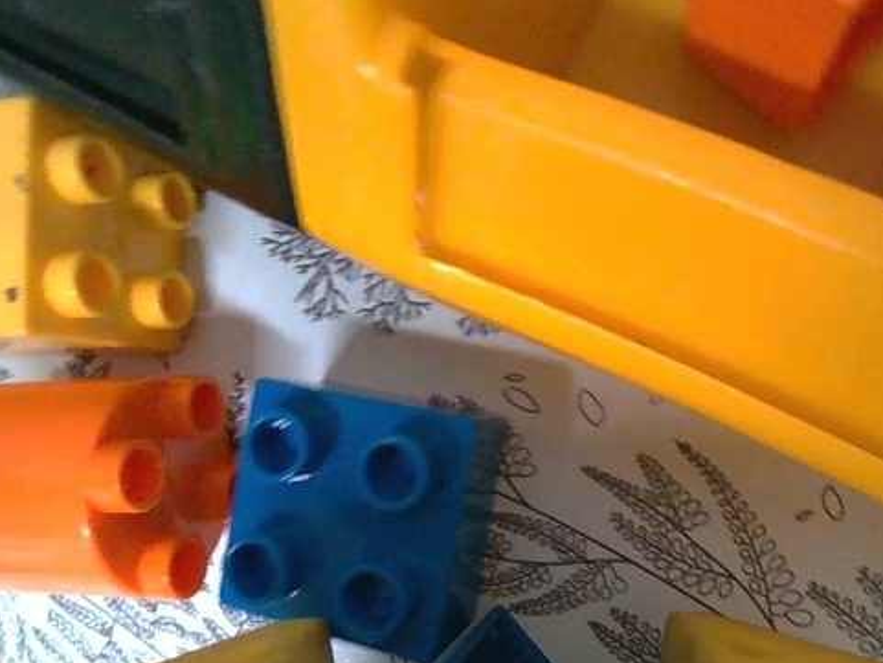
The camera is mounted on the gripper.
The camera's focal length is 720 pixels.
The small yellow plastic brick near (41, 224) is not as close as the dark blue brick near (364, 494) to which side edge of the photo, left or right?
right
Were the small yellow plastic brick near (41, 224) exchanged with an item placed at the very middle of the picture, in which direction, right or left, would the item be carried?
left
